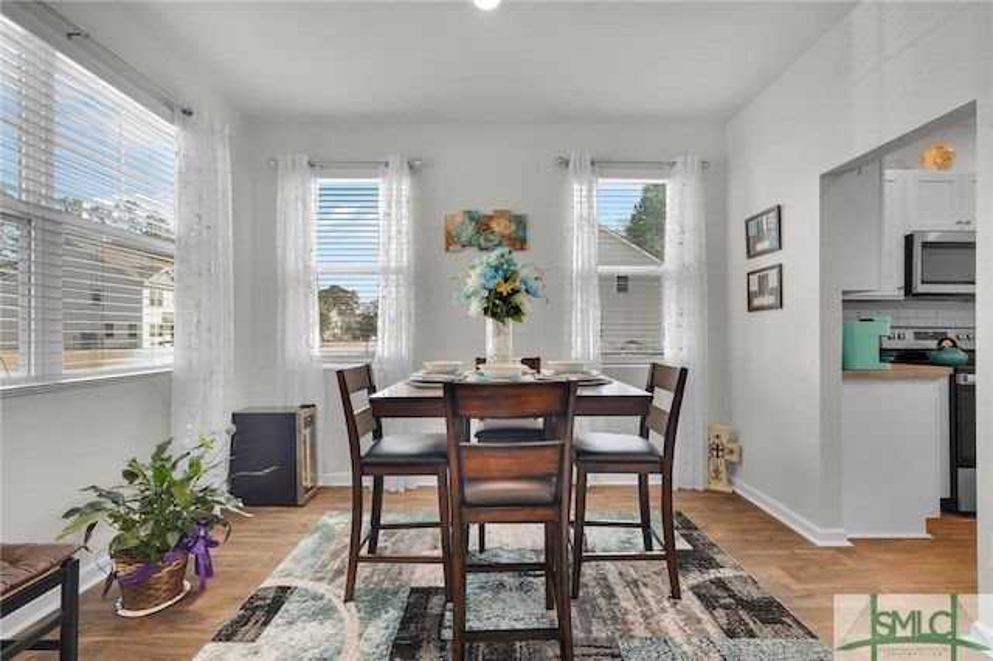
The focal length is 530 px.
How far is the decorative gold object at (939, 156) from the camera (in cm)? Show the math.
Edge pixels: (920, 156), (955, 156)
Actual size ~ 24.9 cm
Size in pixels = 955 - 920 = 35 px
Distance from the camera = focal length * actual size / size in pixels = 530 * 24.9 / 35 = 377.1 cm
